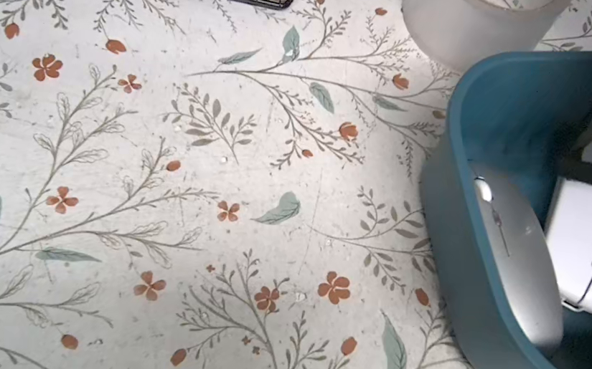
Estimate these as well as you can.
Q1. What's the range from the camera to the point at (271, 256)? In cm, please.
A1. 25.0 cm

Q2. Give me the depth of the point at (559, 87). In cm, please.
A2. 26.6 cm

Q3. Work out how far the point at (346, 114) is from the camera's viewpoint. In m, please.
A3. 0.300 m

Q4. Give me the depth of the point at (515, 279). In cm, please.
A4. 22.5 cm

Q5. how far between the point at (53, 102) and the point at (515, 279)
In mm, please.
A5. 255 mm

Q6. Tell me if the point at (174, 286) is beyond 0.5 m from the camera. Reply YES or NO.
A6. NO

